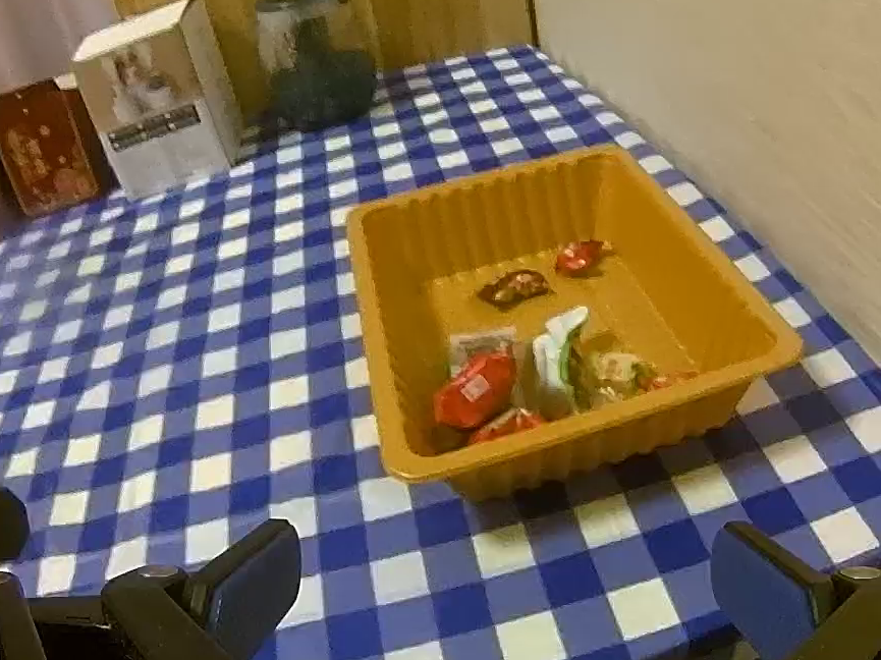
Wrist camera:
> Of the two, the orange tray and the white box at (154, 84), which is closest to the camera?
the orange tray
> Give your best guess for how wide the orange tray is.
21.7cm
